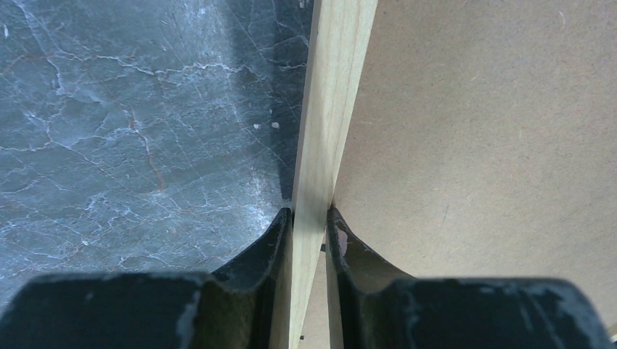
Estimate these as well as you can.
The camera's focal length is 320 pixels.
**Question:** Camera-to-pixel (559, 318) range? A rough figure will do.
**Answer:** 31 millimetres

**Question:** What is the true 3D distance from pixel (281, 160) to pixel (207, 195)? A rough figure will do.
**Answer:** 40 millimetres

**Question:** Does the camera see pixel (430, 35) at a greater distance than pixel (281, 160)?
**Answer:** nope

